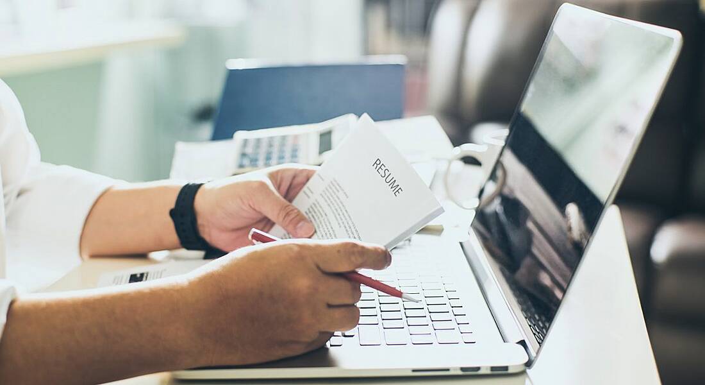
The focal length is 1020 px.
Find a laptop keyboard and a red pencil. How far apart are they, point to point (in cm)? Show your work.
Laptop keyboard: at (409, 314), depth ≈ 89.1 cm
Red pencil: at (351, 276), depth ≈ 82.3 cm
Difference in the image plane ≈ 6.4 cm
Depth difference = 89.1 - 82.3 = 6.8 cm
Total distance = √(difference in the image plane² + depth difference²) = √(6.4² + 6.8²) = 9.3 cm
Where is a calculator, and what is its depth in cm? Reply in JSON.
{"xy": [289, 144], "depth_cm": 129.1}
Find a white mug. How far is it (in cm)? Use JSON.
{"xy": [486, 166], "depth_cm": 120.3}
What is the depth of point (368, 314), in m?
0.895
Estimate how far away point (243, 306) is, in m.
0.805
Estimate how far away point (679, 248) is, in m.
1.668
